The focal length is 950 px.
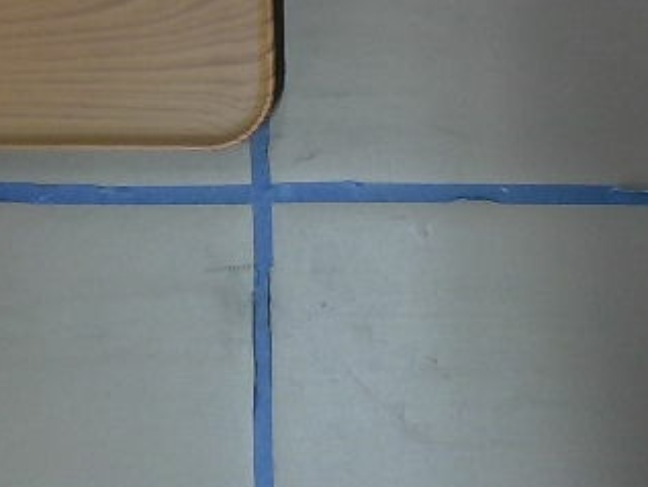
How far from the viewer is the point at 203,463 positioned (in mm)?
515

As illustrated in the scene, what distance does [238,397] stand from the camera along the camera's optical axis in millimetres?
506

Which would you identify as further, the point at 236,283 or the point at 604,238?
the point at 236,283

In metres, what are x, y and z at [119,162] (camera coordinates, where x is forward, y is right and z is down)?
(0.495, -0.105, -0.042)

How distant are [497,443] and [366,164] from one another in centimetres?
15.8

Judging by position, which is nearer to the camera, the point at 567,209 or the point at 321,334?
the point at 567,209

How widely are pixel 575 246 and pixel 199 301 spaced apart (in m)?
0.195

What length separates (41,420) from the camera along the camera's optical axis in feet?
1.722

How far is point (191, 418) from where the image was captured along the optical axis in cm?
51.2

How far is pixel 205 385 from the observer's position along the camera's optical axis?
0.507m

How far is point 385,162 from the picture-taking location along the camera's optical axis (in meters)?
0.474

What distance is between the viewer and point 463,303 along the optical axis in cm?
47.9

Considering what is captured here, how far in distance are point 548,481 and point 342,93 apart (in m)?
0.225

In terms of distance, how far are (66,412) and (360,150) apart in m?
0.213

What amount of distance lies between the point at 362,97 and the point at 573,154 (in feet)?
0.355

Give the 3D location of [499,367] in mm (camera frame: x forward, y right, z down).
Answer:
(482, 90, 63)

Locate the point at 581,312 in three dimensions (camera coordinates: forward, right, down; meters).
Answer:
(0.471, 0.129, 0.034)

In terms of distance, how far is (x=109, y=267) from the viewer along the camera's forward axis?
50.5 cm

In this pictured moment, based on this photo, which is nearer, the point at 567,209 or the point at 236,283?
the point at 567,209

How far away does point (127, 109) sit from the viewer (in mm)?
486

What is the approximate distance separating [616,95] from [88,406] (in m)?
0.319
